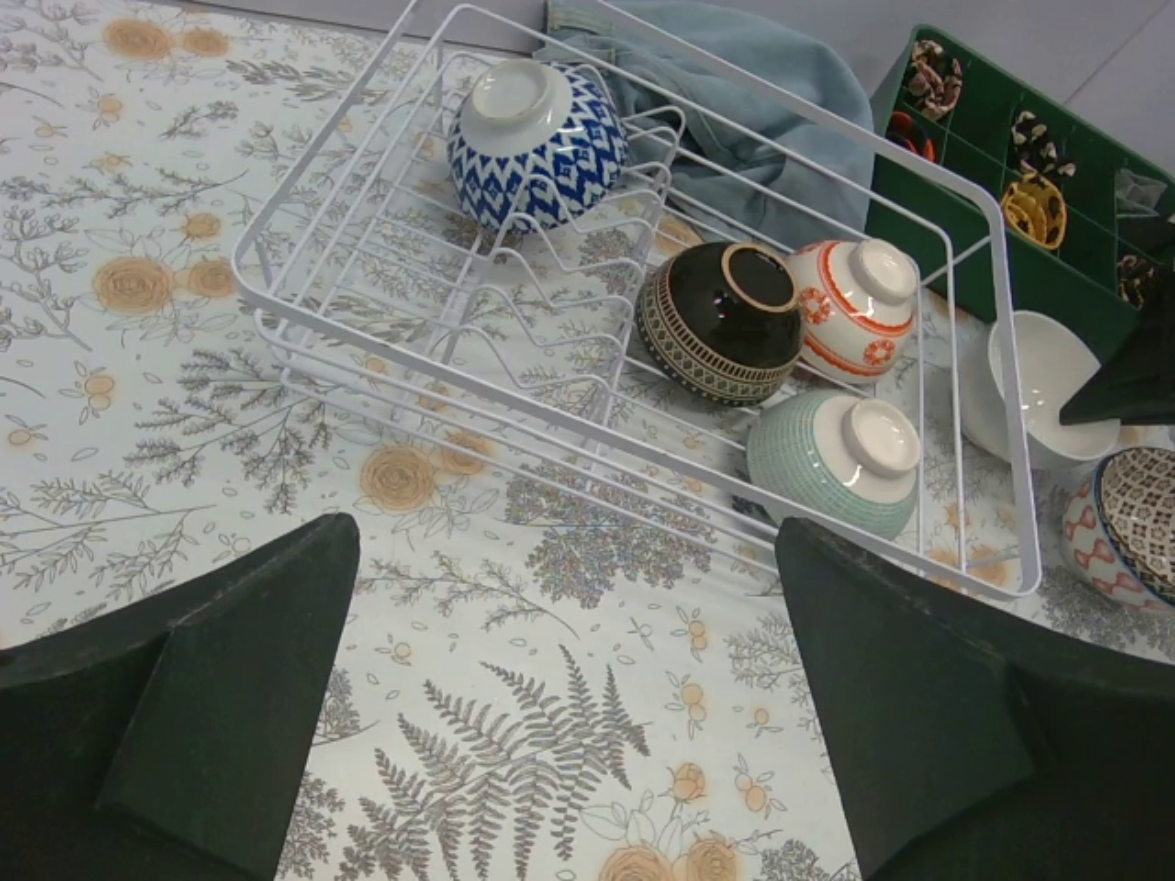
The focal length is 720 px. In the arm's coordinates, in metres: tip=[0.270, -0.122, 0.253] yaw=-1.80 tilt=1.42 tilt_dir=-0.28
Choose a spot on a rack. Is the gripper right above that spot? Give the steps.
Rack: pixel (450, 331)
Spot straight below the gripper: (407, 719)
Gap right in the image ≈ -0.002 m
Gap up in the image ≈ 0.226 m
Image right, in the arm's axes = (cos(yaw), sin(yaw)) = (cos(-1.80), sin(-1.80)) = (-0.227, -0.974)
Image up, in the arm's axes = (-sin(yaw), cos(yaw)) = (0.974, -0.227)
Move = gap right · image right + gap up · image up = -0.002 · (-0.227, -0.974) + 0.226 · (0.974, -0.227) = (0.221, -0.049) m
Target = tip + move = (0.270, -0.122) + (0.221, -0.049) = (0.491, -0.171) m
Distance to move = √(0.221² + (-0.049)²) = 0.226 m
Lined up (within 0.02 m)? 0.226 ≥ 0.02, so no
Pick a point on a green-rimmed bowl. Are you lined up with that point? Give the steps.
Green-rimmed bowl: pixel (838, 454)
Spot straight below the gripper: (407, 719)
Gap right in the image ≈ 0.210 m
Gap up in the image ≈ 0.141 m
Image right, in the arm's axes = (cos(yaw), sin(yaw)) = (cos(-1.80), sin(-1.80)) = (-0.227, -0.974)
Image up, in the arm's axes = (-sin(yaw), cos(yaw)) = (0.974, -0.227)
Move = gap right · image right + gap up · image up = 0.210 · (-0.227, -0.974) + 0.141 · (0.974, -0.227) = (0.090, -0.237) m
Target = tip + move = (0.270, -0.122) + (0.090, -0.237) = (0.360, -0.359) m
Distance to move = √(0.090² + (-0.237)²) = 0.254 m
Lined up (within 0.02 m)? 0.254 ≥ 0.02, so no
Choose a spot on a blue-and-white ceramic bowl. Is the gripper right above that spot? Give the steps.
Blue-and-white ceramic bowl: pixel (540, 118)
Spot straight below the gripper: (407, 719)
Gap right in the image ≈ 0.020 m
Gap up in the image ≈ 0.305 m
Image right, in the arm's axes = (cos(yaw), sin(yaw)) = (cos(-1.80), sin(-1.80)) = (-0.227, -0.974)
Image up, in the arm's axes = (-sin(yaw), cos(yaw)) = (0.974, -0.227)
Move = gap right · image right + gap up · image up = 0.020 · (-0.227, -0.974) + 0.305 · (0.974, -0.227) = (0.293, -0.089) m
Target = tip + move = (0.270, -0.122) + (0.293, -0.089) = (0.563, -0.211) m
Distance to move = √(0.293² + (-0.089)²) = 0.306 m
Lined up (within 0.02 m)? 0.306 ≥ 0.02, so no
